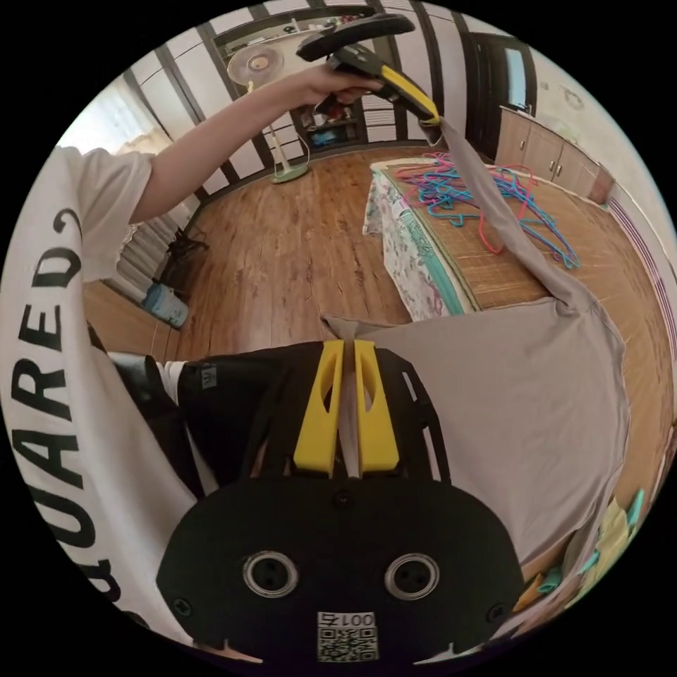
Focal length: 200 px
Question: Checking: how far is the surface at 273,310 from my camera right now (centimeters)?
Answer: 105.8

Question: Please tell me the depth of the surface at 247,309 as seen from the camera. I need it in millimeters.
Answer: 1106

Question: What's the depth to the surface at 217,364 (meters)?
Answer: 0.202

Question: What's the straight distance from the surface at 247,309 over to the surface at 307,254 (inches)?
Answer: 19.7

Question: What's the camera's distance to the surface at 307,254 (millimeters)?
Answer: 1156

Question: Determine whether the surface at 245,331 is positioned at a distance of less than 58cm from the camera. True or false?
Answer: False

